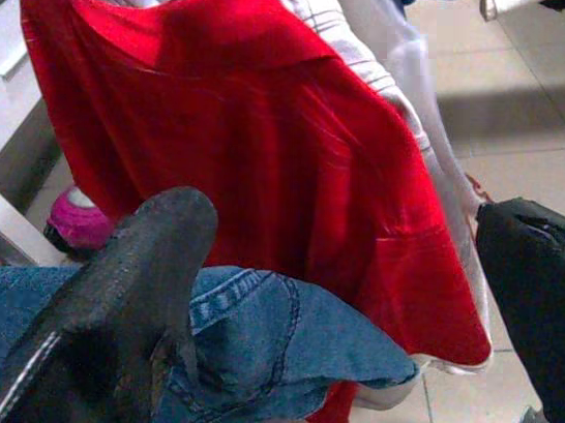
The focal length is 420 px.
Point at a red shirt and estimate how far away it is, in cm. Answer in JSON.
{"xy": [284, 132], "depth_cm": 26.0}
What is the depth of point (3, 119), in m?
0.922
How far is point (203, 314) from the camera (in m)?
0.178
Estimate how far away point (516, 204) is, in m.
0.092
